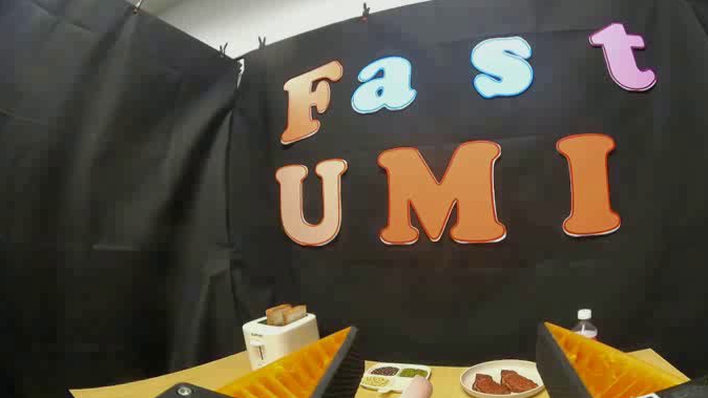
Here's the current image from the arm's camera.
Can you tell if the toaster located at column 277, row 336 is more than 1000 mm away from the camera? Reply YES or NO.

NO

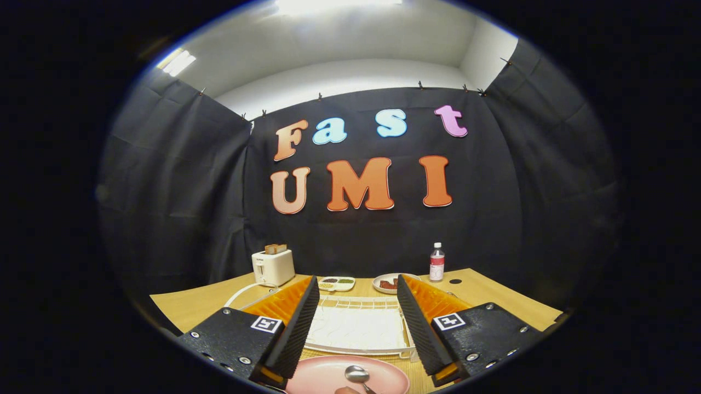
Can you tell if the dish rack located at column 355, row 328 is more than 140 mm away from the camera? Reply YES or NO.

YES

